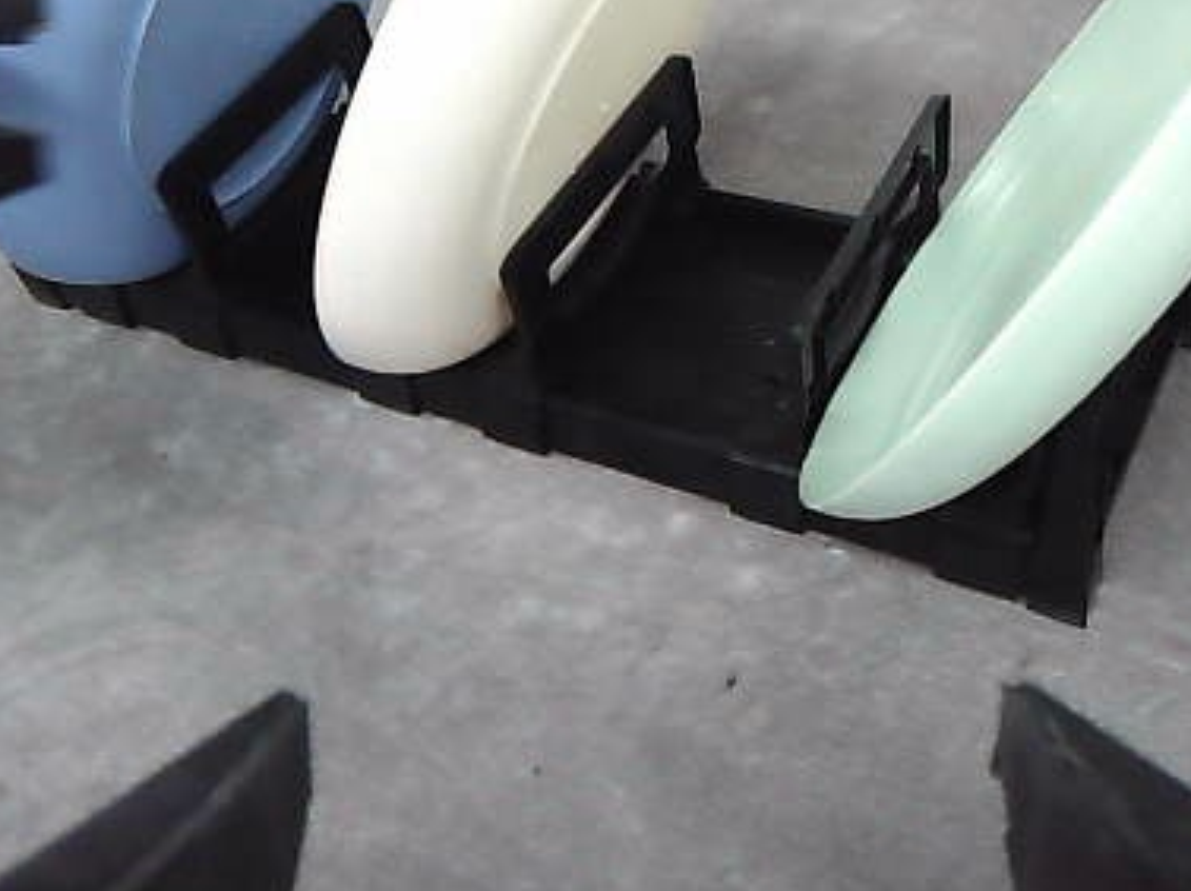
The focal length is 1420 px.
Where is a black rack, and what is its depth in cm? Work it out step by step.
Location: (680, 358)
Opposite edges: (564, 451), (686, 59)
Apparent size = √((686 - 564)² + (451 - 59)²) = 411 px
Real size ≈ 13.0 cm
Distance = focal length · real size / apparent size = 1420 · 13.0 / 411 = 44.9 cm
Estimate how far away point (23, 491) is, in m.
0.475
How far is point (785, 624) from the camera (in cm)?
39.0
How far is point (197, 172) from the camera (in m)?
0.463
